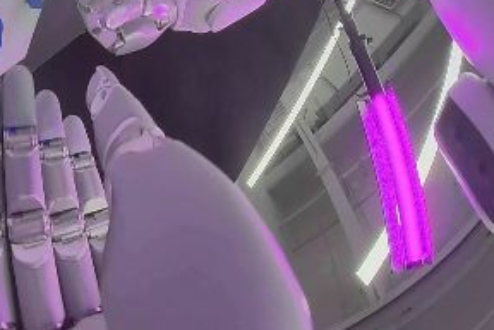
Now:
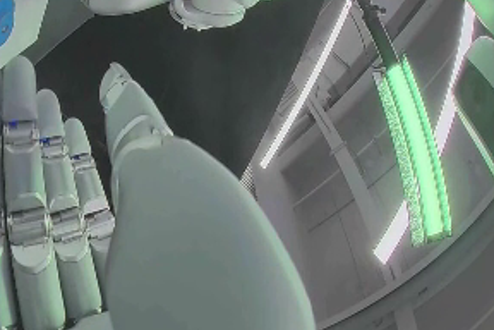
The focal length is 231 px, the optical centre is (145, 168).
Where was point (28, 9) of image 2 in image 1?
[17, 29]
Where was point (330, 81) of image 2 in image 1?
[318, 103]
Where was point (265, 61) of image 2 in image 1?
[253, 82]
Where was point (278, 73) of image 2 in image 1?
[266, 95]
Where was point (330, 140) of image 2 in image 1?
[316, 161]
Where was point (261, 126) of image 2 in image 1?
[247, 146]
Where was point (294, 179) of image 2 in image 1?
[280, 199]
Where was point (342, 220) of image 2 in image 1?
[327, 240]
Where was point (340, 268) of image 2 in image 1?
[324, 288]
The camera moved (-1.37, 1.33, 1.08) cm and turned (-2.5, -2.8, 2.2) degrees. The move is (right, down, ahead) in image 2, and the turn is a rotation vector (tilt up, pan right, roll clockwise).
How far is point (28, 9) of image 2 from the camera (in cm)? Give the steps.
Match in image 1: (17, 29)
Lens distortion: too large to triangulate
Estimated depth ≈ 28.8 cm
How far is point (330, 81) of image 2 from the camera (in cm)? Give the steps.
Match in image 1: (318, 103)
Lens distortion: too large to triangulate
Estimated depth ≈ 245.0 cm
